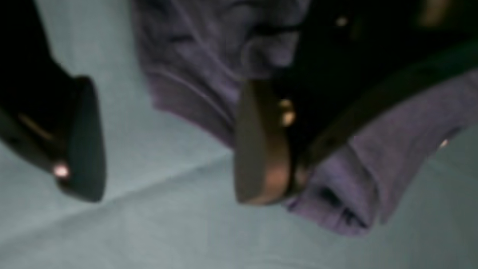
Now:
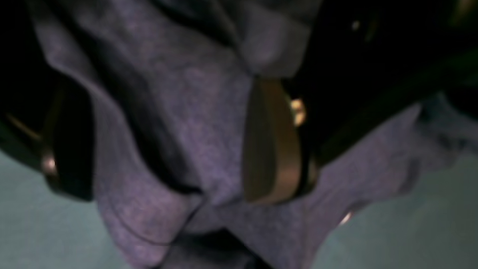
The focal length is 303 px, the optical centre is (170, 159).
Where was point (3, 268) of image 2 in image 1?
[218, 205]
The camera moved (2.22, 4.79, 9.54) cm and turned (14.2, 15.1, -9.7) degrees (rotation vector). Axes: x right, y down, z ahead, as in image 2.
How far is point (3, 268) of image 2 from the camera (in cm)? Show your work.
Same point in image 1: (218, 205)
Lens distortion: small
With the camera's turn undone = (218, 205) rotated by (-14.2, -15.1, 9.7) degrees = (122, 287)
Parallax in x = 122 - 3 = 119 px
Pixels from centre = 122 - 170 = -48 px
Depth = (focal length * move right - pixels from centre * move ahead) / parallax = (303 * 2.22 - (-48) * 9.54) / 119 = (672.66 - (-457.92)) / 119 = 1130.58 / 119 = 9.5 cm
